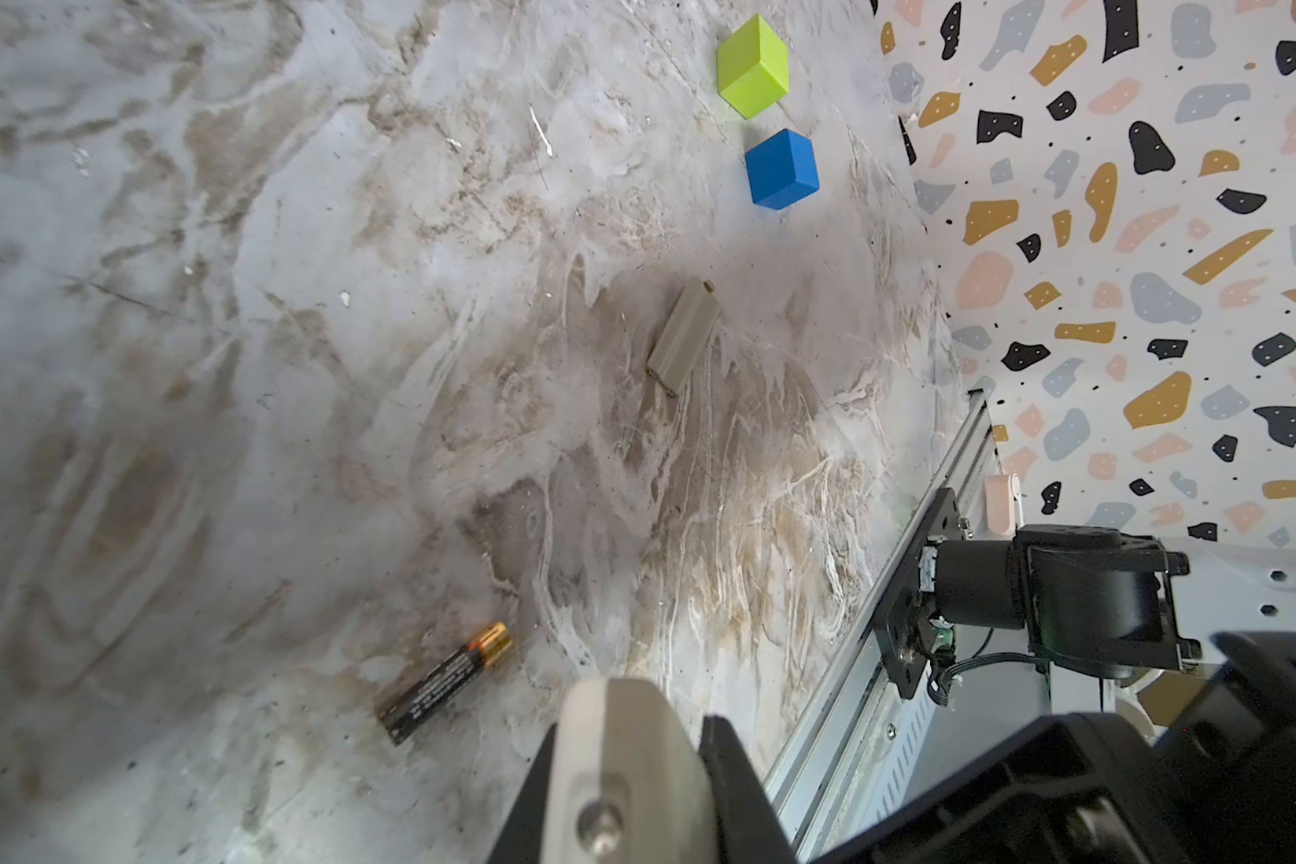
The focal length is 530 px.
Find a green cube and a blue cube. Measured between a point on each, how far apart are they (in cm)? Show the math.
Green cube: pixel (751, 55), depth ≈ 29.7 cm
Blue cube: pixel (782, 160), depth ≈ 31.0 cm
Difference in the image plane ≈ 5.3 cm
Depth difference = 31.0 - 29.7 = 1.3 cm
Straight-line distance = √(difference in the image plane² + depth difference²) = √(5.3² + 1.3²) = 5.5 cm
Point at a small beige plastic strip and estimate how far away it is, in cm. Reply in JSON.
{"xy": [688, 330], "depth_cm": 26.2}
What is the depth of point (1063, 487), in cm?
64.1
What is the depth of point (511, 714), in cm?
18.3
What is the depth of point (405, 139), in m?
0.178
